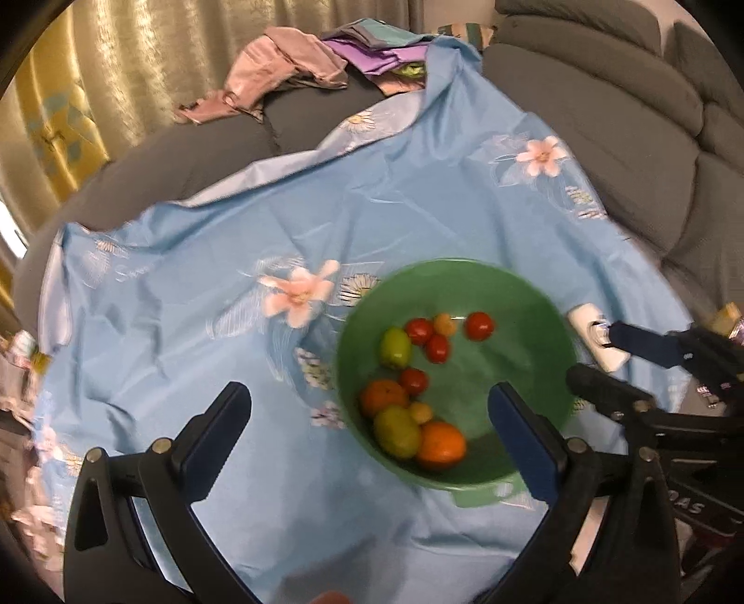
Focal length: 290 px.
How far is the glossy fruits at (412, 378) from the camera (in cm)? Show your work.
Actual span ~ 2.7 cm
Endpoints: (404, 369), (423, 391)
Apparent span = sqrt((423 - 404)**2 + (391 - 369)**2) = 29 px
Distance = focal length * actual span / apparent span = 290 * 2.7 / 29 = 27.0 cm
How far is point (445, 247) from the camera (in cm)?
38.4
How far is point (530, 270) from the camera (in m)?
0.354
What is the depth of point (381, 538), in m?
0.176
